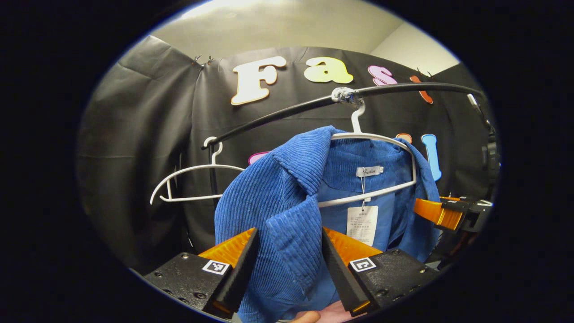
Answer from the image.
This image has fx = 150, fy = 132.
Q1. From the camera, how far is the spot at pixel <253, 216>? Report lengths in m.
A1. Roughly 0.137 m.

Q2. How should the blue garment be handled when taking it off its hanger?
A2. Hold the fabric gently and ease the shoulders off the hanger one at a time, without pulling on the tag.

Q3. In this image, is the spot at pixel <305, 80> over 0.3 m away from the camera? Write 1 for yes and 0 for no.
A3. 1

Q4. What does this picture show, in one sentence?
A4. A robot's gripper is in front of a blue corduroy garment on a white hanger, with an empty hanger beside it on a dark rail and colorful letters on a black backdrop.

